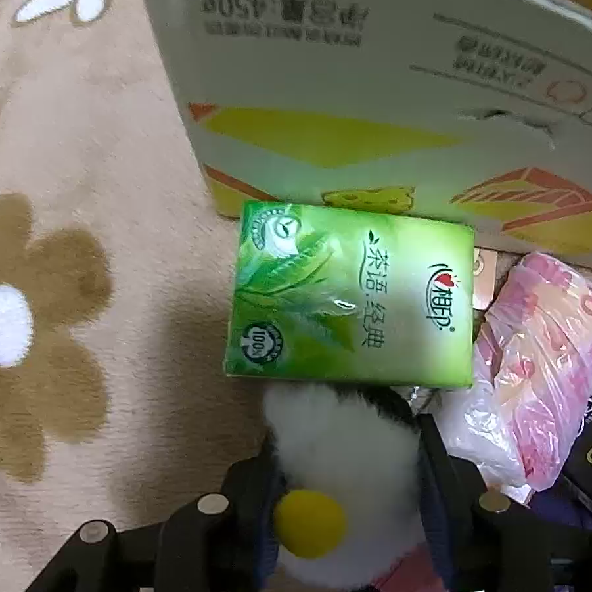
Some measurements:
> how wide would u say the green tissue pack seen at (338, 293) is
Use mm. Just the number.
69
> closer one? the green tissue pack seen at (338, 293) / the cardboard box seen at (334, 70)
cardboard box
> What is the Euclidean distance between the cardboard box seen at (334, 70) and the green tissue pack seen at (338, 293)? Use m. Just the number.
0.063
